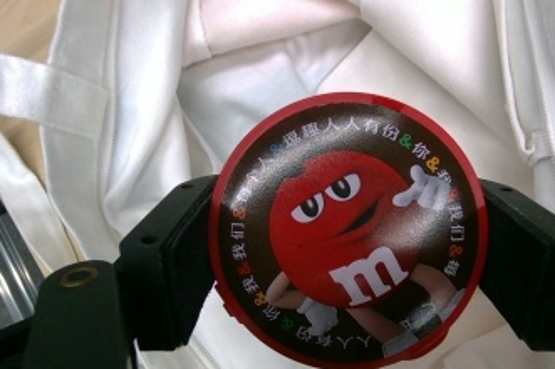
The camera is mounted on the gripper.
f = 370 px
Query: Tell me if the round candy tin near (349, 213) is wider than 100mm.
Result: no
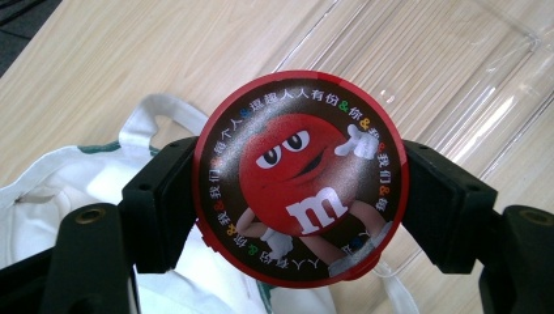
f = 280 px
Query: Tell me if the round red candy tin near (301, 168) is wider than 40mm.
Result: yes
